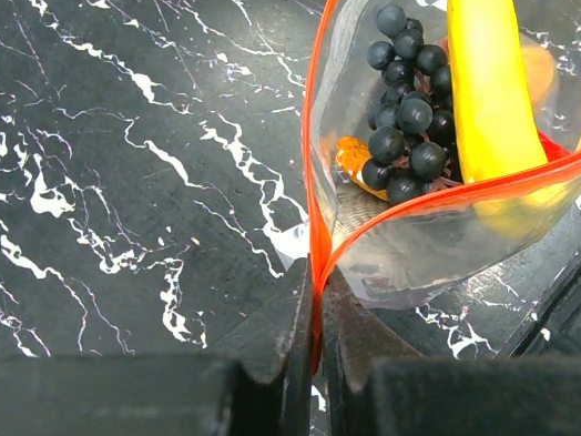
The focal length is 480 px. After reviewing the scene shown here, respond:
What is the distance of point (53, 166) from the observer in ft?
1.341

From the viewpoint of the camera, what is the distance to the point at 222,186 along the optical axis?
1.251 ft

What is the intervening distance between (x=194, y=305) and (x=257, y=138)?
140 mm

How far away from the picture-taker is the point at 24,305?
41.1 centimetres

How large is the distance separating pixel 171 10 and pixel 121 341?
0.270m

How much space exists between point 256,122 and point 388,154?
165mm

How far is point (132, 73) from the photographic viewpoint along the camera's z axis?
398mm

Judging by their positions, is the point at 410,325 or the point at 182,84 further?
the point at 182,84

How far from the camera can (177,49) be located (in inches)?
15.39

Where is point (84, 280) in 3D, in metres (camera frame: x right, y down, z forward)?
(-0.166, 0.050, 0.401)

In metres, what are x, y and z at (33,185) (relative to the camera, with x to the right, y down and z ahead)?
(-0.213, -0.027, 0.412)

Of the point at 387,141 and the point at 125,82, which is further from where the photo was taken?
the point at 125,82

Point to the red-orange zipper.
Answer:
(309,162)

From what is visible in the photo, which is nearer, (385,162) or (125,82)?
(385,162)

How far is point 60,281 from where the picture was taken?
1.330ft

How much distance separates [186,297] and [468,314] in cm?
21.6

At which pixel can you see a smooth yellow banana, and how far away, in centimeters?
(489, 84), 20.5 centimeters

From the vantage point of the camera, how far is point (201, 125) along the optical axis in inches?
15.19

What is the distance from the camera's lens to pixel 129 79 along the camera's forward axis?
398 millimetres
